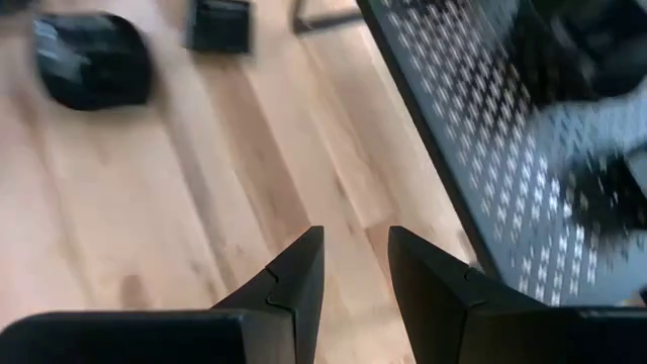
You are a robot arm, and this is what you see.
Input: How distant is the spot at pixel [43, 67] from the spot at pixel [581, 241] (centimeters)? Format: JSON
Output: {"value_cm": 40.1}
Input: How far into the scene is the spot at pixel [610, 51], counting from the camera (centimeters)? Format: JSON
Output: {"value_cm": 21.3}
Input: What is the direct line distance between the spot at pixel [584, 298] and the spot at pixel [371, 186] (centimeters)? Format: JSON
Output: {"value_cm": 18.3}
